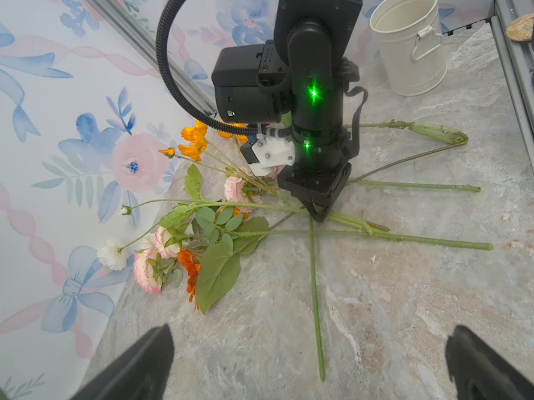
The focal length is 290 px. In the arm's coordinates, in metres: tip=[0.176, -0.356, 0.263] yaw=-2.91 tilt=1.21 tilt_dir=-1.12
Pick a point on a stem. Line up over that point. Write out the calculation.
Stem: pixel (365, 182)
Going straight down, the gripper lands at: (442, 397)
Error right in the image ~ -0.038 m
Error up in the image ~ 0.242 m
Image right, in the arm's axes = (cos(yaw), sin(yaw)) = (cos(-2.91), sin(-2.91)) = (-0.973, -0.230)
Image up, in the arm's axes = (-sin(yaw), cos(yaw)) = (0.230, -0.973)
Move = error right * image right + error up * image up = -0.038 * (-0.973, -0.230) + 0.242 * (0.230, -0.973) = (0.093, -0.227) m
Goal = tip + move = (0.176, -0.356) + (0.093, -0.227) = (0.269, -0.583) m
Distance to move = sqrt(0.093**2 + (-0.227)**2) = 0.245 m
Lined up already (within 0.02 m)? 0.245 >= 0.02, so no
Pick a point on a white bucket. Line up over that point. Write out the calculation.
White bucket: pixel (416, 59)
Going straight down, the gripper lands at: (442, 397)
Error right in the image ~ 0.082 m, after correcting for the viewing angle (in raw pixels, the point is left of the landing spot)
Error up in the image ~ 0.364 m
Image right, in the arm's axes = (cos(yaw), sin(yaw)) = (cos(-2.91), sin(-2.91)) = (-0.973, -0.230)
Image up, in the arm's axes = (-sin(yaw), cos(yaw)) = (0.230, -0.973)
Move = error right * image right + error up * image up = 0.082 * (-0.973, -0.230) + 0.364 * (0.230, -0.973) = (0.004, -0.373) m
Goal = tip + move = (0.176, -0.356) + (0.004, -0.373) = (0.180, -0.729) m
Distance to move = sqrt(0.004**2 + (-0.373)**2) = 0.373 m
Lined up already (within 0.02 m)? 0.373 >= 0.02, so no
